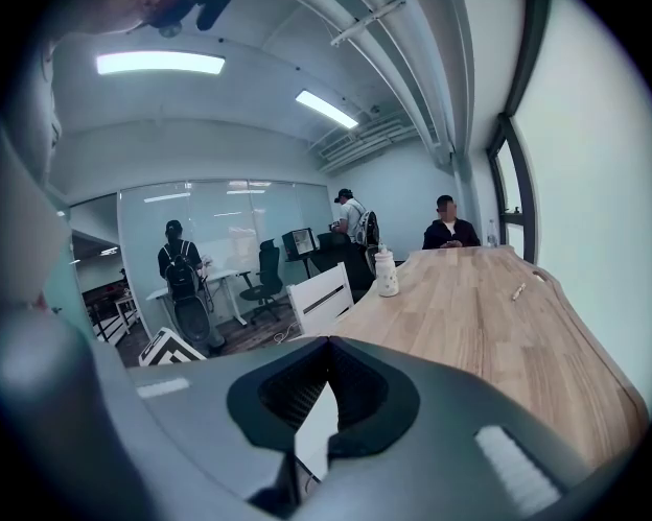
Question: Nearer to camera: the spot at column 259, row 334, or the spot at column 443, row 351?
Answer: spot at column 443, row 351

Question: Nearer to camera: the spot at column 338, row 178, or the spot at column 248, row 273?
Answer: spot at column 248, row 273

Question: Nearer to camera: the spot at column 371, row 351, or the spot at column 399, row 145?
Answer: spot at column 371, row 351

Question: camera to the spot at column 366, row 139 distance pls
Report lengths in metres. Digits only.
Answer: 2.69

